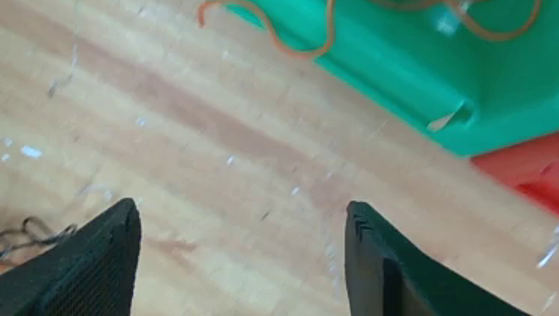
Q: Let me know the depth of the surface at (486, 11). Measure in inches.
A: The surface at (486, 11) sits about 8.4 inches away.
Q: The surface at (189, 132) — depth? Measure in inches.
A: I'd estimate 10.3 inches.
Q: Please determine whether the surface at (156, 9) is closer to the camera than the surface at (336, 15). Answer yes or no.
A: No
